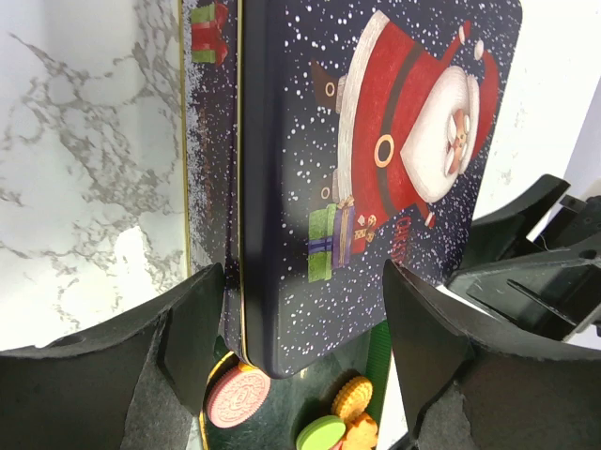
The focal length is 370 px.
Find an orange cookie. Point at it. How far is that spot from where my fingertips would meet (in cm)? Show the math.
Where the fingertips would meet: pixel (301, 272), depth ≈ 14.9 cm
Orange cookie: pixel (353, 397), depth ≈ 33.2 cm
Forward = object depth − fingertip depth = 33.2 − 14.9 = 18.3 cm
Right of the fingertips ≈ 4.5 cm
Down from the fingertips ≈ 13.7 cm
Straight-line distance = √(forward² + right² + down²) = √(18.3² + 4.5² + 13.7²) = 23.3 cm
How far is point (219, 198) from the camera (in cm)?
13.1
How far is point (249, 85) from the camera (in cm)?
10.5
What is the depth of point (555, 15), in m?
0.37
